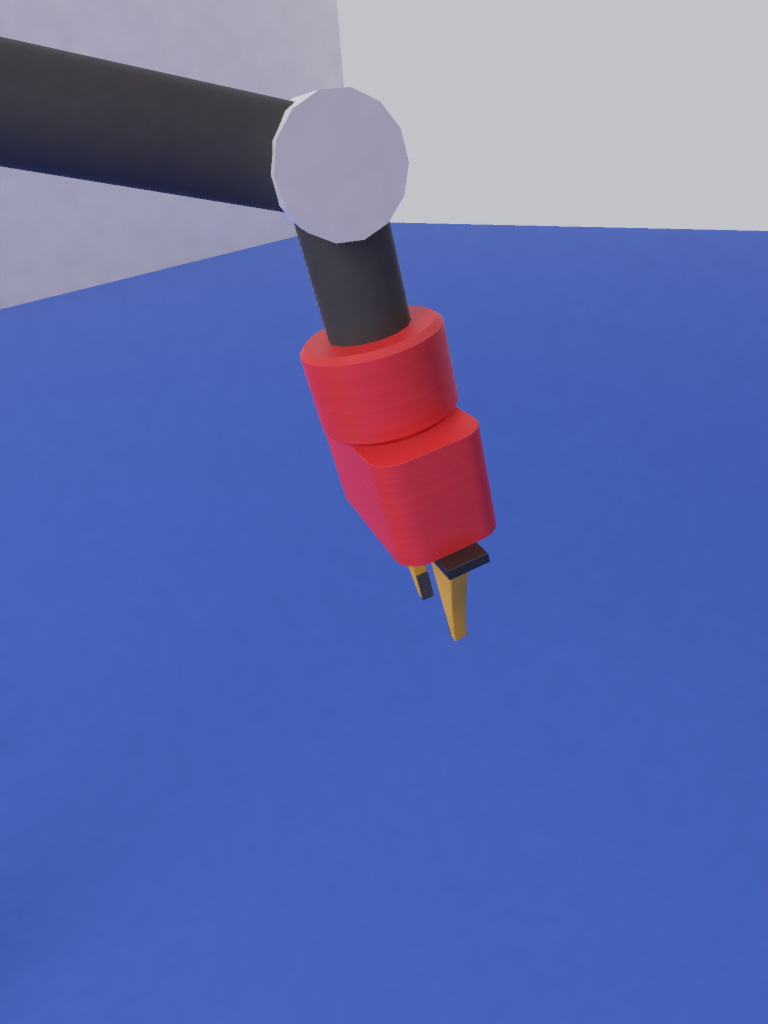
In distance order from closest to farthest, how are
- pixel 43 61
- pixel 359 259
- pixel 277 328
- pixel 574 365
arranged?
1. pixel 43 61
2. pixel 359 259
3. pixel 574 365
4. pixel 277 328

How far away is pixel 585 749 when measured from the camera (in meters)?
0.71

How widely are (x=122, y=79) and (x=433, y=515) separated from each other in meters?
0.20

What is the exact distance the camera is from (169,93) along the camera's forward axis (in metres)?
0.23

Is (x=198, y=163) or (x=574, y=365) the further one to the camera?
(x=574, y=365)

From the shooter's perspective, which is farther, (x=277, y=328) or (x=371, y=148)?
(x=277, y=328)

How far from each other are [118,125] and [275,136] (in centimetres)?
5.4

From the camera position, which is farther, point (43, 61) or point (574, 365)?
point (574, 365)

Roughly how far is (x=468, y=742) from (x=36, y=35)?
11.302 feet

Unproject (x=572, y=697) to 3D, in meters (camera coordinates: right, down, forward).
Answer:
(0.227, 0.223, 0.774)

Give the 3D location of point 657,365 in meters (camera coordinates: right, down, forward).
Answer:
(0.731, -0.392, 1.719)

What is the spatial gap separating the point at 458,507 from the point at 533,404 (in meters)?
1.31

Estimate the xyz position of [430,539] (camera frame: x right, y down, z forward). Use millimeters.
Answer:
(22, 13, 304)

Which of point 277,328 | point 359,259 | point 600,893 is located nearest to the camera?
point 359,259

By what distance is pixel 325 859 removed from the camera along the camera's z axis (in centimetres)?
62.4

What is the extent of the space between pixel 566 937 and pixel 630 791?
167 millimetres

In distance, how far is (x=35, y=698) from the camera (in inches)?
32.83

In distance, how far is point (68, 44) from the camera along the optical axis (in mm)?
2857

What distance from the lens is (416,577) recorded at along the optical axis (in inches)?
15.93

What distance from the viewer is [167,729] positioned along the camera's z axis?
0.78 meters

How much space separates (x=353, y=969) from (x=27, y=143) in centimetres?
61.2

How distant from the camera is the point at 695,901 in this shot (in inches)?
22.38

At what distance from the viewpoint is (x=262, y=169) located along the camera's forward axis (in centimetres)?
24.3
